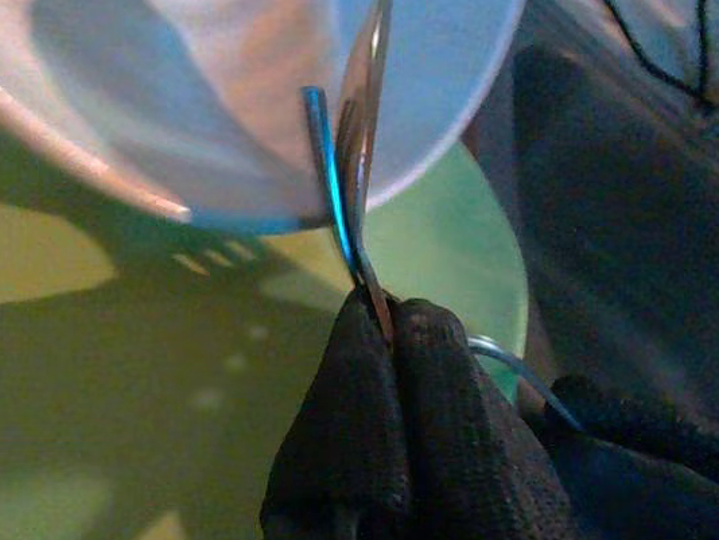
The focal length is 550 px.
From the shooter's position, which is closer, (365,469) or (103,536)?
(365,469)

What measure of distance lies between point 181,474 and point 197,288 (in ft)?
0.130

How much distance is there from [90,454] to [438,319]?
6.5cm

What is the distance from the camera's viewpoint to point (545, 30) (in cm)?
38.2

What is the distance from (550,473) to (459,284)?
10.3 centimetres

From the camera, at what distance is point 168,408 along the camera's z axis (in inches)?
4.11

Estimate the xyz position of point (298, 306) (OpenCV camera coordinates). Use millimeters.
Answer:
(-15, 9, 134)

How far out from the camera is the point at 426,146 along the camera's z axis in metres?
0.126

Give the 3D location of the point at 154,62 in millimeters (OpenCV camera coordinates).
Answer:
(-46, -46, 122)

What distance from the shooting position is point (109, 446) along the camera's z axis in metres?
0.096

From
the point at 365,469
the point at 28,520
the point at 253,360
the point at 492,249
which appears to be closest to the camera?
the point at 365,469

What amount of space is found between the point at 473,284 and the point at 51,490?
0.396 feet

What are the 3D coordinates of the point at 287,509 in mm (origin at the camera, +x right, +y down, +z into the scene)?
(-8, 27, 60)

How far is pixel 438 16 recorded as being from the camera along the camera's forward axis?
141 mm

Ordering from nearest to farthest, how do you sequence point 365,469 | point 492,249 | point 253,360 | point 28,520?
point 365,469
point 28,520
point 253,360
point 492,249

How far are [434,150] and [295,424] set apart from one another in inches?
3.08

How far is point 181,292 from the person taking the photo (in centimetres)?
11.7

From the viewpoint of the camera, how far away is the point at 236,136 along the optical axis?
0.125 m

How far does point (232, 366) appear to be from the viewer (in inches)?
4.59

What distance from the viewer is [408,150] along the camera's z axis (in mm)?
125

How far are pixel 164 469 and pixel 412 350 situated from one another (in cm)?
5.5

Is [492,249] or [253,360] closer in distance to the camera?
[253,360]

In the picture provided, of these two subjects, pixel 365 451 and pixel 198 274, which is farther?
pixel 198 274
